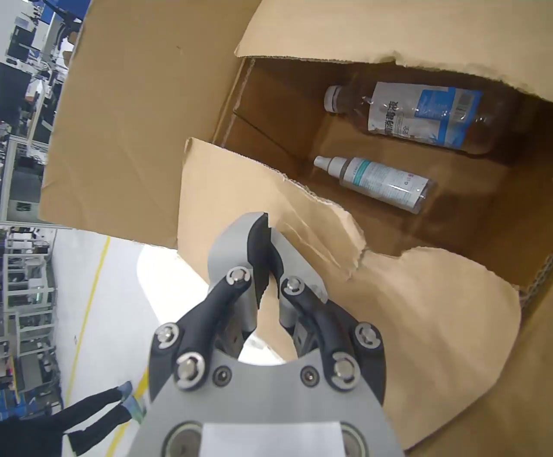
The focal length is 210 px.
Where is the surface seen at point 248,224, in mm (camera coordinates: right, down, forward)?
(-10, -3, 104)

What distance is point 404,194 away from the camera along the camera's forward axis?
0.212m

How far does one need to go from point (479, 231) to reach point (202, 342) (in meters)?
0.266

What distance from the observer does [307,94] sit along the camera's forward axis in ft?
0.822

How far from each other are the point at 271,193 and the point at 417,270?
0.291ft

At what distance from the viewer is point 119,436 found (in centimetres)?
187.8

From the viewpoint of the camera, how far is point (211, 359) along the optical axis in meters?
0.063

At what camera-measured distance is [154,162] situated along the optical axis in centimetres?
18.5

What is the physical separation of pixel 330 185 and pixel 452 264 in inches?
8.44

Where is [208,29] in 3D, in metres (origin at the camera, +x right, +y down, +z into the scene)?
(-0.051, -0.167, 0.162)

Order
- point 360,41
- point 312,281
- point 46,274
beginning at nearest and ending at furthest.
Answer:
point 312,281 < point 360,41 < point 46,274

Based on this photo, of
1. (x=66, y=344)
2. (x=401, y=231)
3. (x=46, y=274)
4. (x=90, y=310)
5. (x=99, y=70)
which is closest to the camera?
(x=99, y=70)

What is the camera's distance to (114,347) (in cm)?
196.3

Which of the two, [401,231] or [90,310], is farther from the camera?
[90,310]

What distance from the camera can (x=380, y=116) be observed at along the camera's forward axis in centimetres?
20.8

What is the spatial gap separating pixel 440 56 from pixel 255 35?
5.61 inches

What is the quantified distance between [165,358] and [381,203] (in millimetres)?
266

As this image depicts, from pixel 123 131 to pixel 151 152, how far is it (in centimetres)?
2.6

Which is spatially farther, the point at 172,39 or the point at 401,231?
the point at 401,231

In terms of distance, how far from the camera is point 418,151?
0.231 metres

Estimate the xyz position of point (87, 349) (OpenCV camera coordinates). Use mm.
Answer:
(-2249, 1478, 2381)

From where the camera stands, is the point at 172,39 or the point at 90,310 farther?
the point at 90,310

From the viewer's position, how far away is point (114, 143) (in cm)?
16.8
